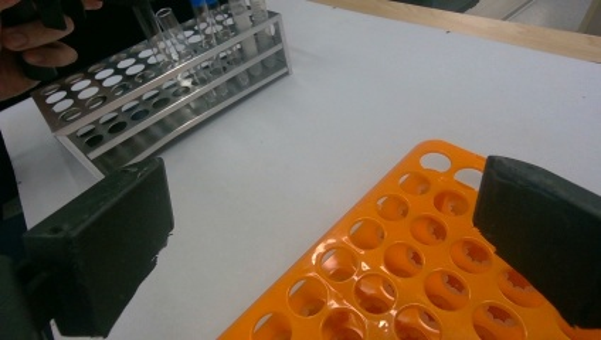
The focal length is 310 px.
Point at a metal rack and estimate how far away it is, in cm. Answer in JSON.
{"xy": [133, 80], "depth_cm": 28.1}
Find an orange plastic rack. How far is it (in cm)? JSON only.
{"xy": [401, 276], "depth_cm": 14.8}
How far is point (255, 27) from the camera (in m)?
0.322
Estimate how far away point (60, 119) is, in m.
0.255
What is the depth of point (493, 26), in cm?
42.5
